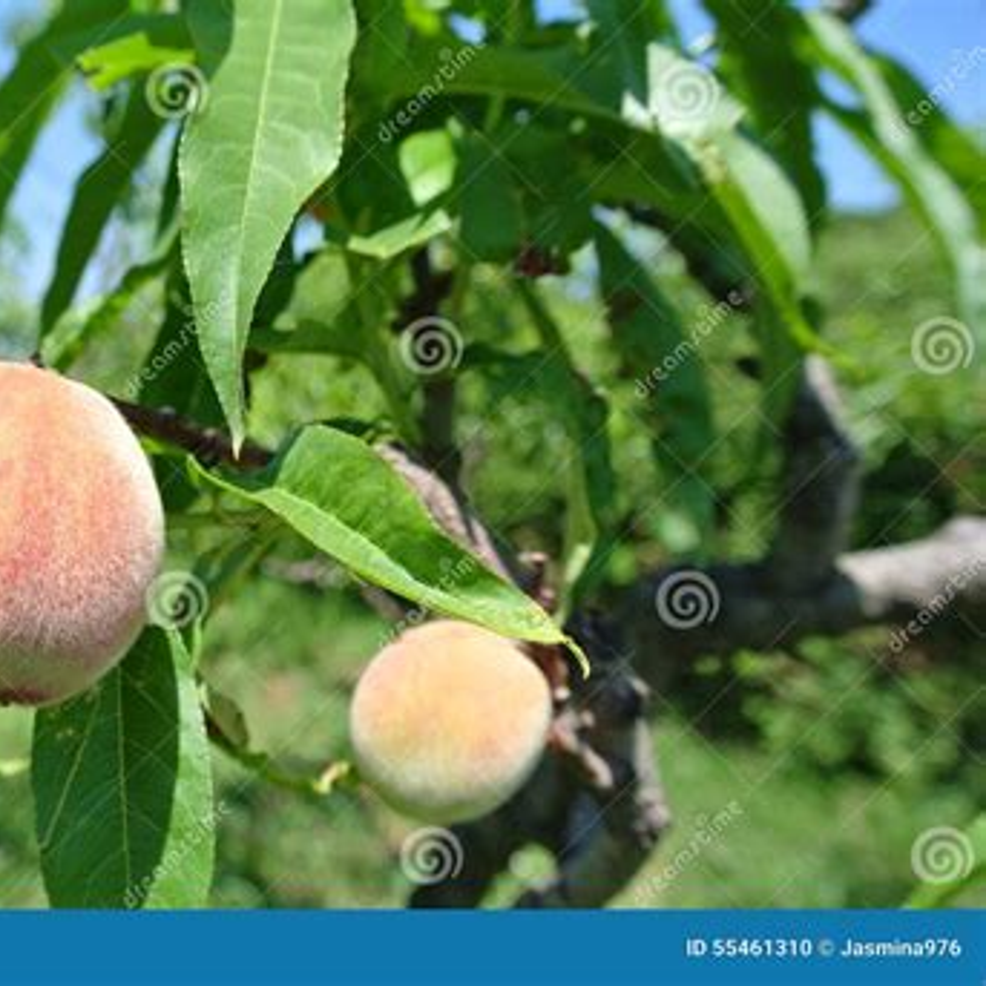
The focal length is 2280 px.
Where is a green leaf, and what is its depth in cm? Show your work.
Pixel: (383, 533)
Edge pixels: (202, 470), (584, 665)
Size in pixels = sqrt((584 - 202)^2 + (665 - 470)^2) = 429 px
Physical size ≈ 8.0 cm
Distance = focal length * physical size / size in pixels = 2280 * 8.0 / 429 = 42.5 cm
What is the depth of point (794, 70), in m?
0.59
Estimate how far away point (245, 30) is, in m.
0.47
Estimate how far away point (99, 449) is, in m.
0.43
